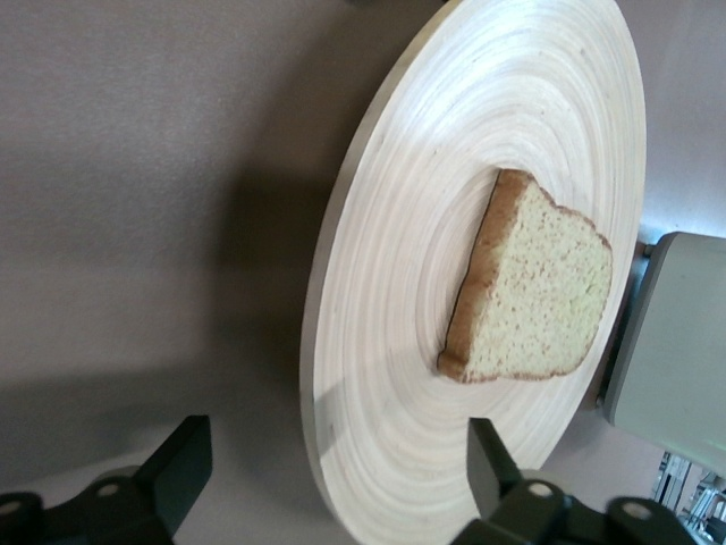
Operator: Is the toast positioned to the left or right of the gripper in this frame?
Robot: Right
Operator: What move in the gripper's own frame would carry the fingertips to the plate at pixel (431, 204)?
Robot: Right: 4.0 centimetres, up: 9.2 centimetres, forward: 4.6 centimetres
Operator: In the wrist cam, what up/down offset separates the end effector's pointing axis from the toast?
Robot: Up: 4.9 centimetres
Operator: what's the forward distance to the toast from the fingertips along the tool axis
Robot: 10.3 centimetres
